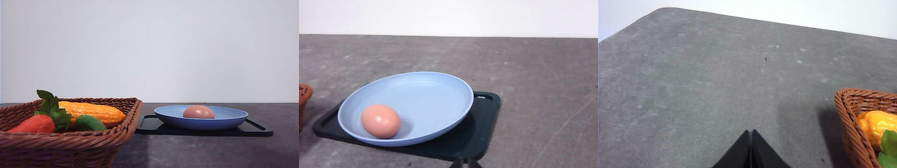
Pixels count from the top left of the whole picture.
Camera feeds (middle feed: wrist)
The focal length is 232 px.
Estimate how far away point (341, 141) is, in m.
0.334
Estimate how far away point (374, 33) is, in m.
0.807
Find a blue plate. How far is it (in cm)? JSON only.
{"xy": [435, 96], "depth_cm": 40.8}
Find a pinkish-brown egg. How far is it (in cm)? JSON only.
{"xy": [381, 120], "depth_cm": 29.8}
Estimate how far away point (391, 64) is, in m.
0.572
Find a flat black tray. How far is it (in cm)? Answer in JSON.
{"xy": [470, 141], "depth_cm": 31.2}
